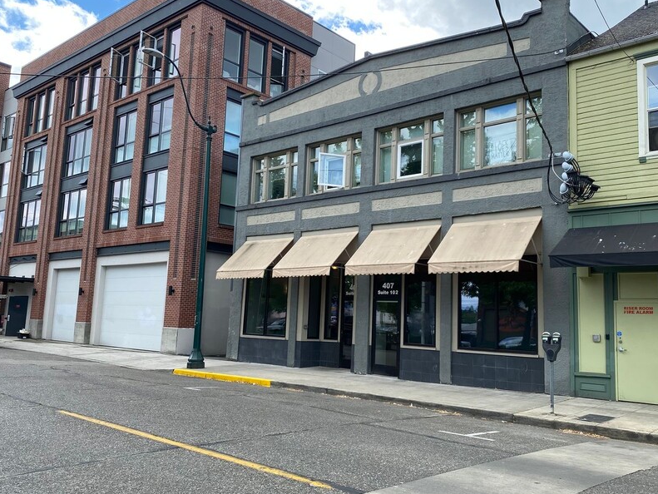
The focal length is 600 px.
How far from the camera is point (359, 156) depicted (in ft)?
58.3

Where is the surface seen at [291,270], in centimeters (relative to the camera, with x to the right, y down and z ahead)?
(-106, 68, 1724)

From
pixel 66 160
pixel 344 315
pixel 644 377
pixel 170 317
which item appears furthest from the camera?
pixel 66 160

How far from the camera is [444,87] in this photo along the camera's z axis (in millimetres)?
15589

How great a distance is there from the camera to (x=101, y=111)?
29.3 m

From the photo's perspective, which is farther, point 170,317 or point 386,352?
point 170,317

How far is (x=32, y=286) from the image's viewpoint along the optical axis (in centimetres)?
3289

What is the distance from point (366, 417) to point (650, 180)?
741 centimetres

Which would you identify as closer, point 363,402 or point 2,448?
point 2,448

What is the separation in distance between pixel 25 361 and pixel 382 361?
35.5 ft

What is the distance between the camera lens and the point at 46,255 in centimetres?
3177

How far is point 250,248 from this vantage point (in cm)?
1983

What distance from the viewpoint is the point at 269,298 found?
1956 cm

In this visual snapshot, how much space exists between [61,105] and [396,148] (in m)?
23.2

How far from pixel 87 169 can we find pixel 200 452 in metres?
26.5

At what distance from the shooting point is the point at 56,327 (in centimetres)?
3078

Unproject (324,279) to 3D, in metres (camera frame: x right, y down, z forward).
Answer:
(-0.15, 1.03, 18.92)

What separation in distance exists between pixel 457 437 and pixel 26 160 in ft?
113

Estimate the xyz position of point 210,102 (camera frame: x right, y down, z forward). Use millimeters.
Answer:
(-4806, -5889, 24733)

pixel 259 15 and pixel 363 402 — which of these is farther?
pixel 259 15

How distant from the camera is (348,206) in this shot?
17466 millimetres

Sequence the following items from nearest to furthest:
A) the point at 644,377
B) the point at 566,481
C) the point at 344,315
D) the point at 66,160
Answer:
the point at 566,481
the point at 644,377
the point at 344,315
the point at 66,160

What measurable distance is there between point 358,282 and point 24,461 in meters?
11.3
